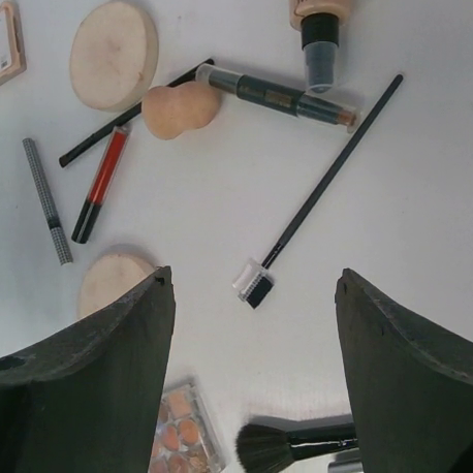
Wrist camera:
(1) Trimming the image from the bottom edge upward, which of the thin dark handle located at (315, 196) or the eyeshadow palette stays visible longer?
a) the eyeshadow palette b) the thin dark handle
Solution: b)
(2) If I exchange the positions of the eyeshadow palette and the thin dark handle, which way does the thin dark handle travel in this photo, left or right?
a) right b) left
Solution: b)
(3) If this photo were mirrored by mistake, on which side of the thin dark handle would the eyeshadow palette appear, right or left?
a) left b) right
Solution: b)
